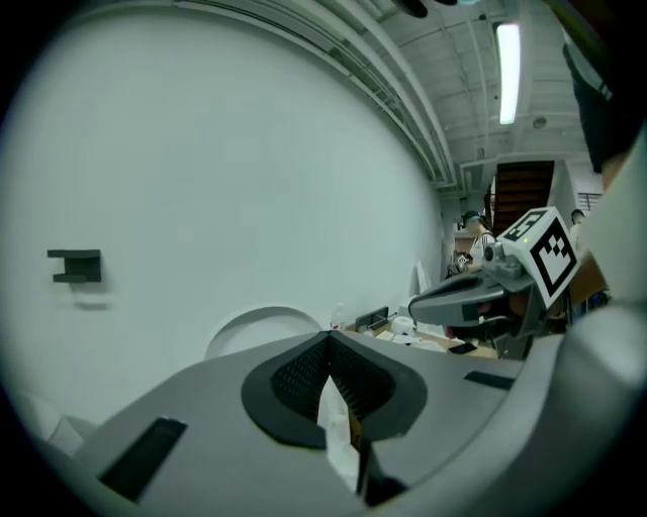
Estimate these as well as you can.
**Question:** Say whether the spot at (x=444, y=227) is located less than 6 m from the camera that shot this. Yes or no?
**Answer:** yes

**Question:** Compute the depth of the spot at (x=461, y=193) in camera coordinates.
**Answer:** approx. 2.765 m

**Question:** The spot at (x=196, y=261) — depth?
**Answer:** approx. 0.398 m

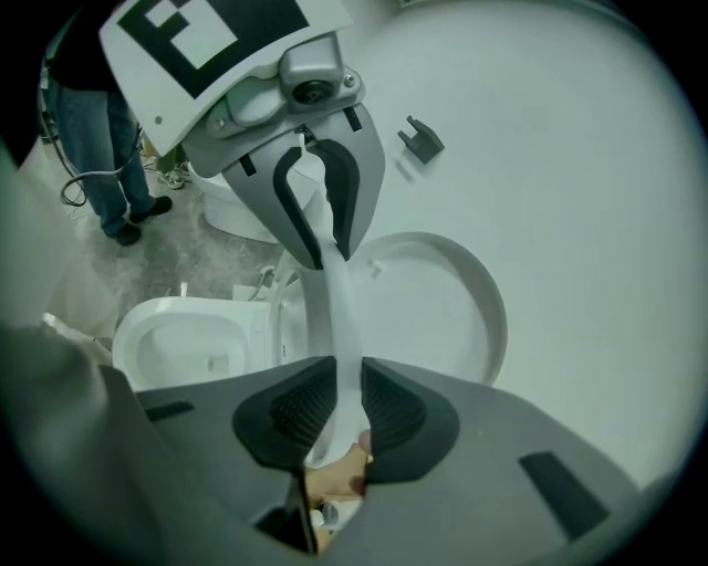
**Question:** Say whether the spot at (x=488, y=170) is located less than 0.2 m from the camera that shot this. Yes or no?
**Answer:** no

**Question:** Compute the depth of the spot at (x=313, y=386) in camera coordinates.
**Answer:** approx. 0.076 m

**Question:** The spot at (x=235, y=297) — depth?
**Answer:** approx. 0.823 m

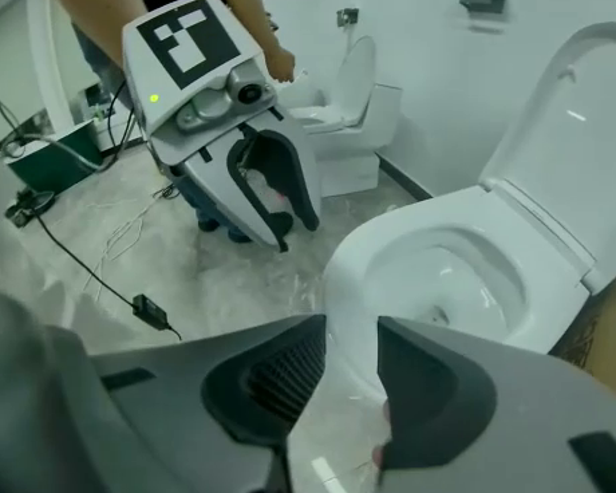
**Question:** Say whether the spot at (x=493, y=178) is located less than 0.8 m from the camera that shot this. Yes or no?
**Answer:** yes

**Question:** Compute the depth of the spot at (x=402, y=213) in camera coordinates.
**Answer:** approx. 0.347 m

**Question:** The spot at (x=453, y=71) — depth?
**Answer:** approx. 0.537 m

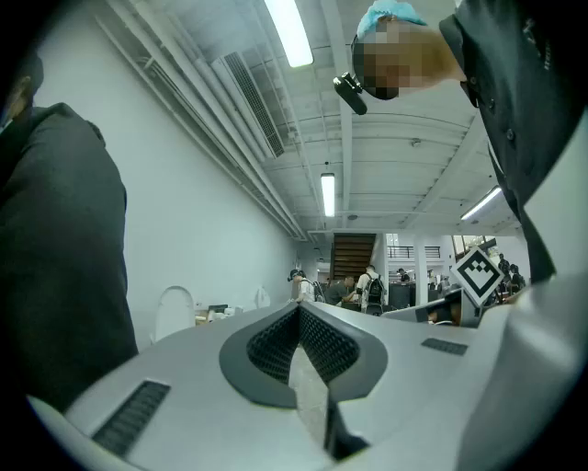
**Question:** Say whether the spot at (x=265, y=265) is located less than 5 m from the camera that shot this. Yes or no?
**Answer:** yes

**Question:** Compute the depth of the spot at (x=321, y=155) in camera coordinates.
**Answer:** approx. 1.799 m

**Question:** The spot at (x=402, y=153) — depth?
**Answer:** approx. 1.430 m

